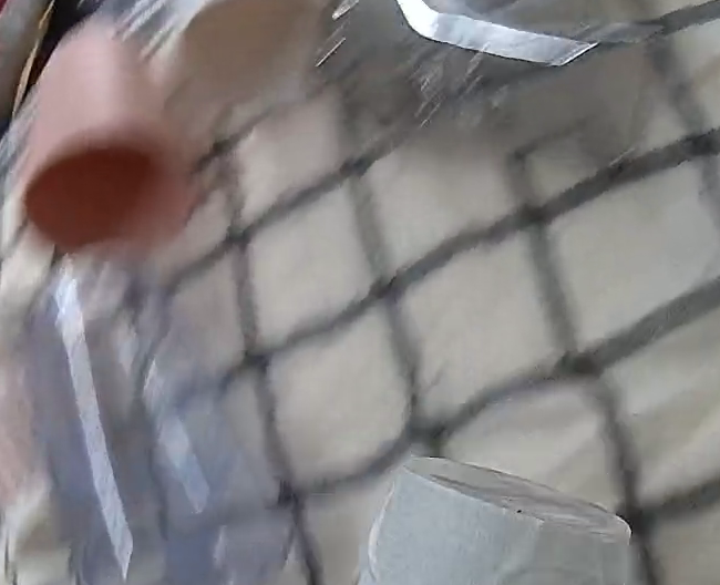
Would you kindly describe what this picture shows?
A blurry close view shows a pinkish cup-like object, a pale grey cylindrical object and some shiny, see-through material over a pale surface with a grid pattern.

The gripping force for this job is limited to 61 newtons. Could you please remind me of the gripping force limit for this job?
The gripping force limit is 61 newtons.

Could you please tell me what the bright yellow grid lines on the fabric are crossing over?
The grid lines are dark grey, not yellow.

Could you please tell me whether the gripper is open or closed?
I can't tell from this photo, as no gripper jaws can be clearly made out.

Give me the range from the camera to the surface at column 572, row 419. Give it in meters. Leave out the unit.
0.181

